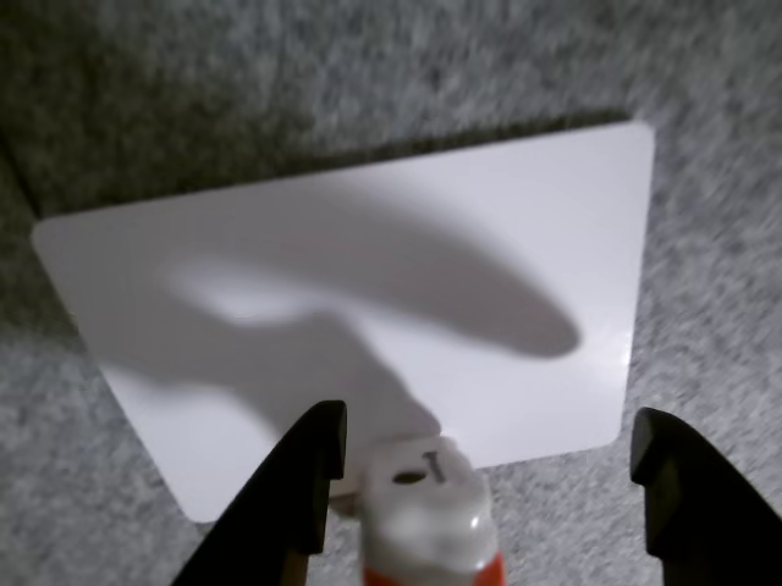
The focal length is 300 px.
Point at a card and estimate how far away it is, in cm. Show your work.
Position in the image: (368, 281)
Edge pixels: (102, 374), (636, 284)
Apparent size = sqrt((636 - 102)^2 + (374 - 284)^2) = 542 px
Real size: about 18.5 cm
Distance = focal length * real size / apparent size = 300 * 18.5 / 542 = 10.2 cm
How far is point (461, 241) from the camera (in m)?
0.09
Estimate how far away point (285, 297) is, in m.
0.10
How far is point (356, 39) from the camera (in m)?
0.07
